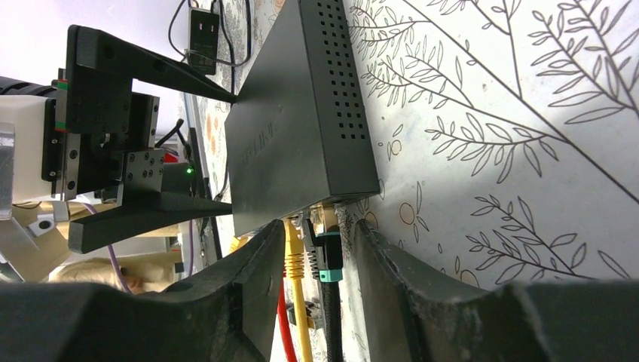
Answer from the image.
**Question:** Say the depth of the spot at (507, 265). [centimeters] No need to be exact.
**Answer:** 9 cm.

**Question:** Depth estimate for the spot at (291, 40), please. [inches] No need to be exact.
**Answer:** 6 in.

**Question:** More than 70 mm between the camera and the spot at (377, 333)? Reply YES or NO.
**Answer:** YES.

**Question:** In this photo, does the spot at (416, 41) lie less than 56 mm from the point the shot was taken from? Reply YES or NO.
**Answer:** NO.

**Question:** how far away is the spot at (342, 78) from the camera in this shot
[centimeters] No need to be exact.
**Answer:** 14 cm.

